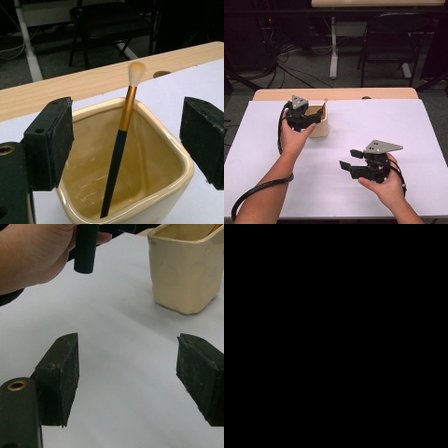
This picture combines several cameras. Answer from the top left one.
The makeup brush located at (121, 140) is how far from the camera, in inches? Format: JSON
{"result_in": 6.1}
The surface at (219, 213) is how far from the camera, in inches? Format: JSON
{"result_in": 8.1}
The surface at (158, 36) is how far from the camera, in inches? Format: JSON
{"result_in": 51.0}
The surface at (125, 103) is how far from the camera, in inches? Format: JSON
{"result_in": 6.2}
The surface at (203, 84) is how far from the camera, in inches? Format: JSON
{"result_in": 14.2}
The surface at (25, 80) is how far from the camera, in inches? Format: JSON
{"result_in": 53.6}
